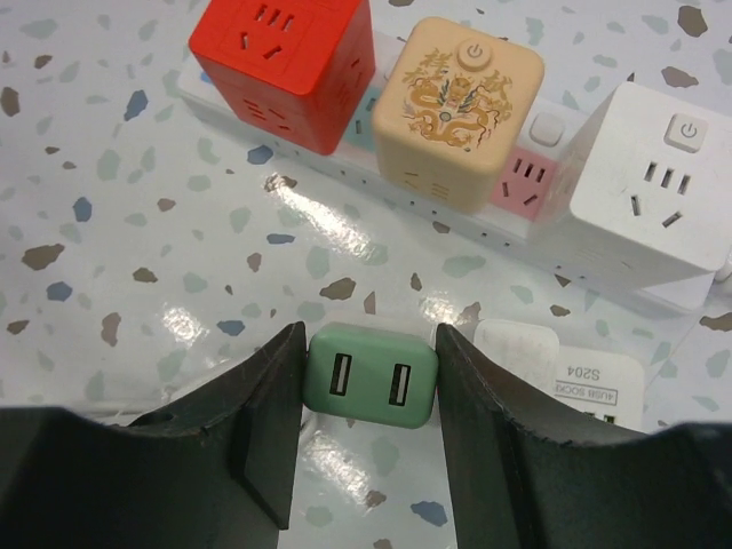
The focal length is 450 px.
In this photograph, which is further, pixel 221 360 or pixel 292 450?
pixel 221 360

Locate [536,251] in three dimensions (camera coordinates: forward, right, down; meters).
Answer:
(0.223, 0.081, -0.015)

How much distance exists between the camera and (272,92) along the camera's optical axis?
18.6 centimetres

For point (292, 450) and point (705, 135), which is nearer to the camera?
point (292, 450)

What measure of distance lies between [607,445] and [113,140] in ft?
1.039

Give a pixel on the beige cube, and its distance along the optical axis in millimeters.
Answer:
(458, 103), 173 millimeters

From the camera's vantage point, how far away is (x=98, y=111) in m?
0.281

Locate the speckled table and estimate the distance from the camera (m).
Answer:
(137, 229), 0.269 m

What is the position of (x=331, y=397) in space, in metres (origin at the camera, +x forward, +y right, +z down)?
(0.130, -0.013, 0.033)

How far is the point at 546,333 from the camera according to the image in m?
0.162

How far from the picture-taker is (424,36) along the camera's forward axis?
0.584 ft

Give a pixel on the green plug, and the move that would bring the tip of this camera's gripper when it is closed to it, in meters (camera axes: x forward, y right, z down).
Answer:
(368, 391), offset (-0.021, 0.000, 0.014)

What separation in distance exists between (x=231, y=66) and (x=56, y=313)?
0.616 ft

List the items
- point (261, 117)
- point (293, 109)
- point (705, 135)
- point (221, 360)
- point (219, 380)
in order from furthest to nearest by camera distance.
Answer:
point (221, 360) > point (261, 117) > point (293, 109) > point (705, 135) > point (219, 380)

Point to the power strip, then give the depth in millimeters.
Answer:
(517,189), 227 millimeters

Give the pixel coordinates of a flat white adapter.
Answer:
(561, 360)

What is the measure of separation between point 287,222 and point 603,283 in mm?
174

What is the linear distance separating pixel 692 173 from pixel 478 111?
3.20 inches

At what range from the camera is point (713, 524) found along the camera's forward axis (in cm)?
3.2

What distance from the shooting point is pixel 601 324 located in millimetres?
244

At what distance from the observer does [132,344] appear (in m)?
0.259

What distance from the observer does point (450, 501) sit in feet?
0.775
